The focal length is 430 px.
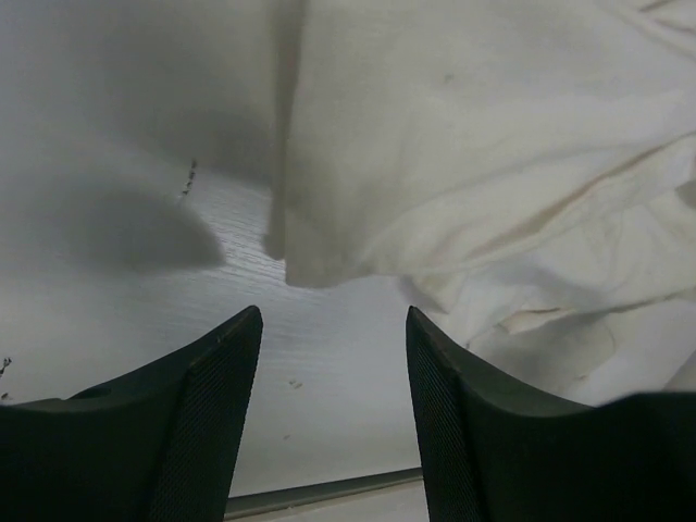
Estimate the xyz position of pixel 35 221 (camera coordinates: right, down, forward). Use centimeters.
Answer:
(-8.9, -1.2, 12.0)

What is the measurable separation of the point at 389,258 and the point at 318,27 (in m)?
0.089

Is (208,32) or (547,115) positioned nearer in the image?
(208,32)

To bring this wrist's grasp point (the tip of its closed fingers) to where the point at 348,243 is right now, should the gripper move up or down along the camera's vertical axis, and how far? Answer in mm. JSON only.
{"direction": "up", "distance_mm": 26}

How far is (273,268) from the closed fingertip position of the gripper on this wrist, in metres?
0.035

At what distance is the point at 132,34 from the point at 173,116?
0.89 inches

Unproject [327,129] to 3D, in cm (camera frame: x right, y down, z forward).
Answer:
(-0.7, -4.6, 14.7)

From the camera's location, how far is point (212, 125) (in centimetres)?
13.0

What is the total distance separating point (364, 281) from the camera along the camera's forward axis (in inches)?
7.84

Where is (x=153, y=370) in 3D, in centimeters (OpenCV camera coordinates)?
(-4.1, 2.2, 8.9)

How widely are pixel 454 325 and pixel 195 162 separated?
0.523ft

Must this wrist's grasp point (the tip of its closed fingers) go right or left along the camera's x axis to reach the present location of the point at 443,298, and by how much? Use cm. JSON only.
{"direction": "right", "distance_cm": 4.6}

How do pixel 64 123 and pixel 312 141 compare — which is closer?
pixel 64 123

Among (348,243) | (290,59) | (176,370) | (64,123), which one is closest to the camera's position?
(176,370)

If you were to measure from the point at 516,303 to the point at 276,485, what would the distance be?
0.578ft

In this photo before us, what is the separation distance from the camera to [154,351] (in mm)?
162

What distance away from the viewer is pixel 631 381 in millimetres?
544

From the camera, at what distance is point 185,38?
11.5cm

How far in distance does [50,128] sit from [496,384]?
0.125 m

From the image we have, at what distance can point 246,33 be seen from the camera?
122mm

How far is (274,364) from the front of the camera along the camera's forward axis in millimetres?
198

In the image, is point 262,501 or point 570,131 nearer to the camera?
point 570,131

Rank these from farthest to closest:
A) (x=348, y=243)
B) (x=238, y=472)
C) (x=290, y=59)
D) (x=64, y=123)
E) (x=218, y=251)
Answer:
(x=238, y=472) > (x=348, y=243) > (x=218, y=251) > (x=290, y=59) > (x=64, y=123)

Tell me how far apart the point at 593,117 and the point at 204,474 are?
179mm

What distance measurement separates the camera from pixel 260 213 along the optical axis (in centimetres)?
15.4

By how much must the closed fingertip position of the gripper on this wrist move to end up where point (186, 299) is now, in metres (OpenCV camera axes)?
(-0.053, -0.004, 0.008)

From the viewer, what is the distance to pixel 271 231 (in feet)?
0.527
